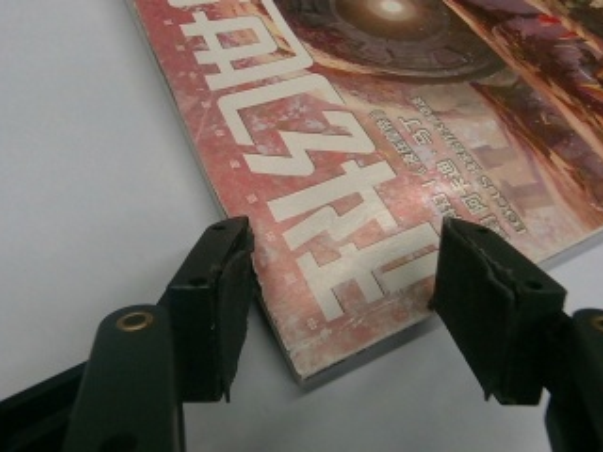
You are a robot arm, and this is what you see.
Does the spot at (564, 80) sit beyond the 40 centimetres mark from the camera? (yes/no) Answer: no
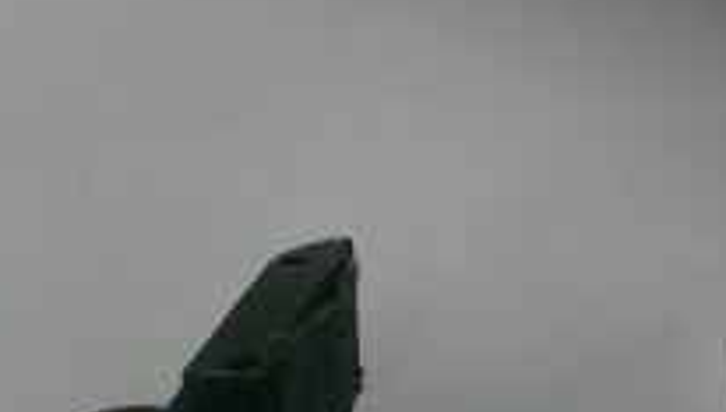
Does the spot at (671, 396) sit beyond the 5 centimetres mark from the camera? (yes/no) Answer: yes
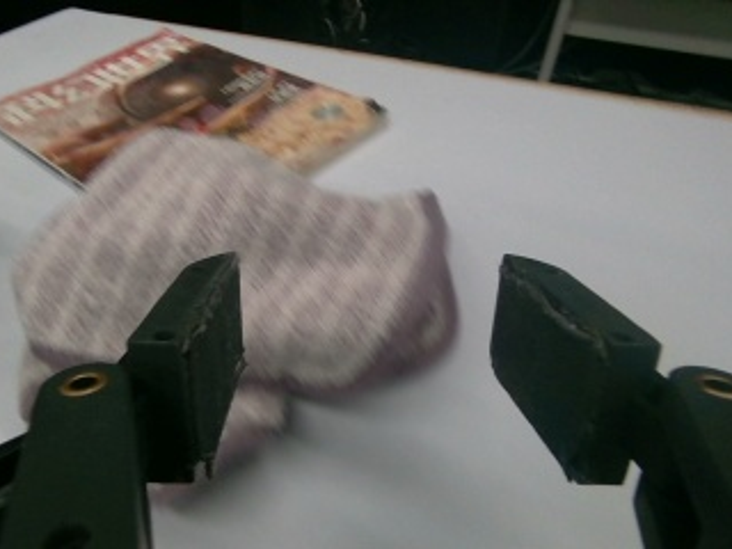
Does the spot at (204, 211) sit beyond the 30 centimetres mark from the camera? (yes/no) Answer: no
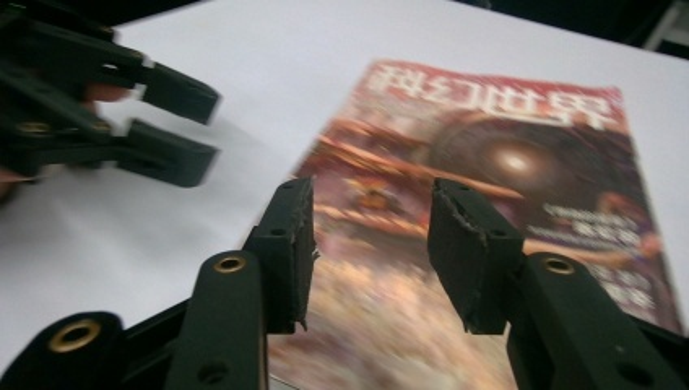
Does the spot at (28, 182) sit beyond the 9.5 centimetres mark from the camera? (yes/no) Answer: yes
